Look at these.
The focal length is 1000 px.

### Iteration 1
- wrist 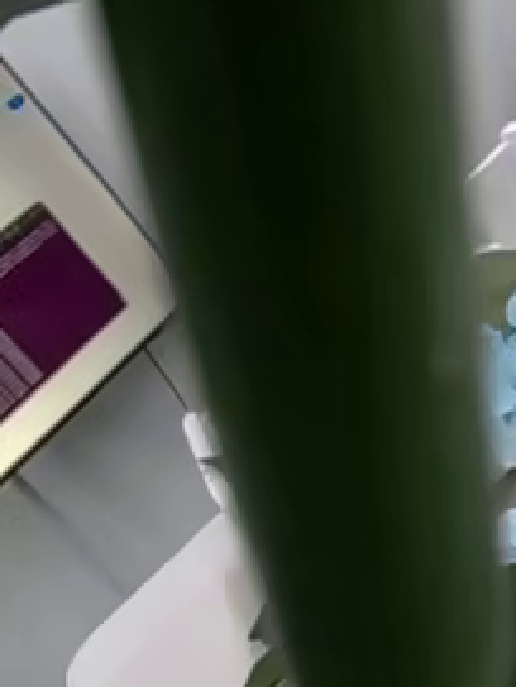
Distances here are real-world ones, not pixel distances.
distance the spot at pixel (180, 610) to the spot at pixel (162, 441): 1.47m
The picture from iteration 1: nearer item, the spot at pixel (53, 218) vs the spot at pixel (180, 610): the spot at pixel (180, 610)
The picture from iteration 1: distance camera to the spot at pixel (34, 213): 2.15m

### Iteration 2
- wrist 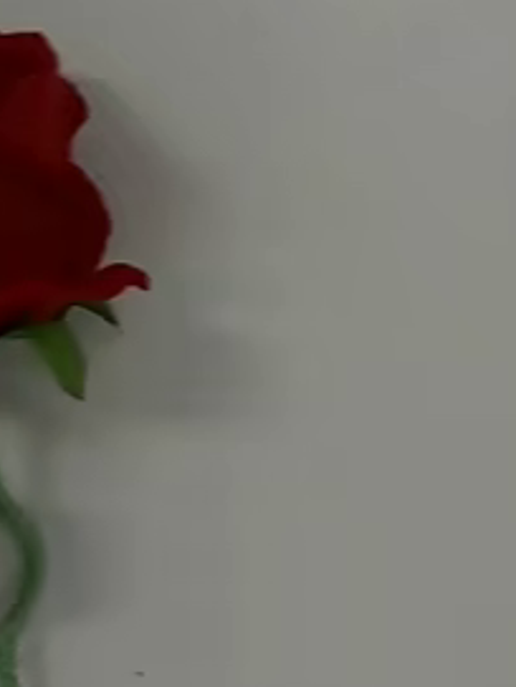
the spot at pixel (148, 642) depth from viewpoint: 0.25m
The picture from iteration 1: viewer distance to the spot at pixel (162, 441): 2.32m
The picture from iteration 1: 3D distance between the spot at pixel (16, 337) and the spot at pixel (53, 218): 0.27m
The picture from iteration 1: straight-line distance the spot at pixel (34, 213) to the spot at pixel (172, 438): 0.58m
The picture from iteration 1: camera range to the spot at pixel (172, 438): 2.32m
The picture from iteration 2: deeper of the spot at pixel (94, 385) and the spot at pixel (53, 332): the spot at pixel (94, 385)
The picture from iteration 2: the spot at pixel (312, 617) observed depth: 0.24m
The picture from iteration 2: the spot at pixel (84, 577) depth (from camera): 0.26m
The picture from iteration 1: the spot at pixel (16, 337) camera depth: 2.06m
